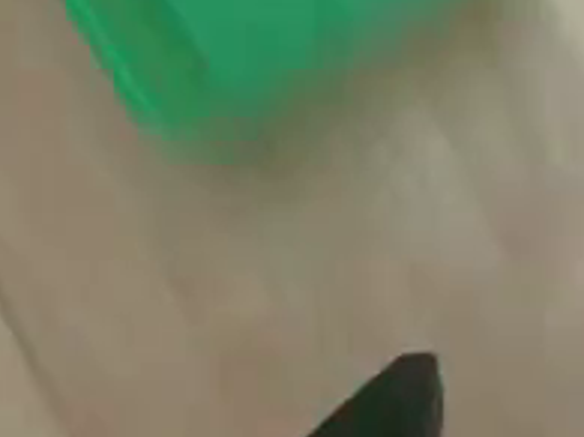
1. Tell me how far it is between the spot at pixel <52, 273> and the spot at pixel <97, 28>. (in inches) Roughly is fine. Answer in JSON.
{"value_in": 4}
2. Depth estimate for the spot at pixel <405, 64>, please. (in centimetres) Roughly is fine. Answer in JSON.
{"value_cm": 29}
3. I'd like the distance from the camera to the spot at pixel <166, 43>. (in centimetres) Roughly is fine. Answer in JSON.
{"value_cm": 28}
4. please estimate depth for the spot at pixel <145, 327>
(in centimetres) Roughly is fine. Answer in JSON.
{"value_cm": 30}
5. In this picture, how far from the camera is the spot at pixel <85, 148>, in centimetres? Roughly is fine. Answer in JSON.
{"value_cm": 31}
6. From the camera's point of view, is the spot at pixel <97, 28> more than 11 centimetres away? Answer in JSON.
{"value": true}
